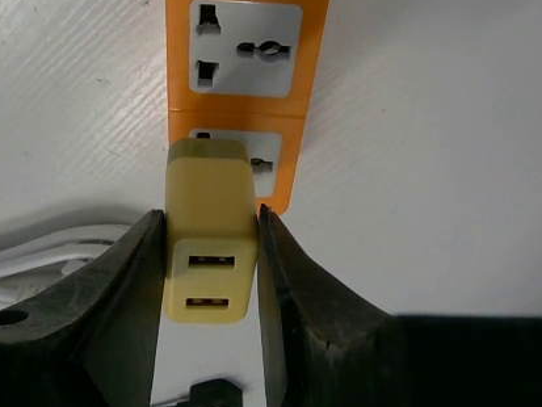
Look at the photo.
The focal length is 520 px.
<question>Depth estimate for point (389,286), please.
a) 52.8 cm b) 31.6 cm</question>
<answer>b</answer>
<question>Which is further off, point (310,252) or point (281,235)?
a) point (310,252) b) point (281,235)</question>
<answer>a</answer>
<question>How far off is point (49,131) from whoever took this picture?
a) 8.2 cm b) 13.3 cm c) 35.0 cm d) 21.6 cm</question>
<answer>d</answer>
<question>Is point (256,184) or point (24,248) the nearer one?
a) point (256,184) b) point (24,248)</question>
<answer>a</answer>
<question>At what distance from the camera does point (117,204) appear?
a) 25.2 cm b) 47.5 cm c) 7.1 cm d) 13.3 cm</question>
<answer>a</answer>
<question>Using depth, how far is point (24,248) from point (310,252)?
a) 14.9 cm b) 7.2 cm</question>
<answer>a</answer>
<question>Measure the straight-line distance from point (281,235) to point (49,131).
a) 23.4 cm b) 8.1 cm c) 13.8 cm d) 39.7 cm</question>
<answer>c</answer>
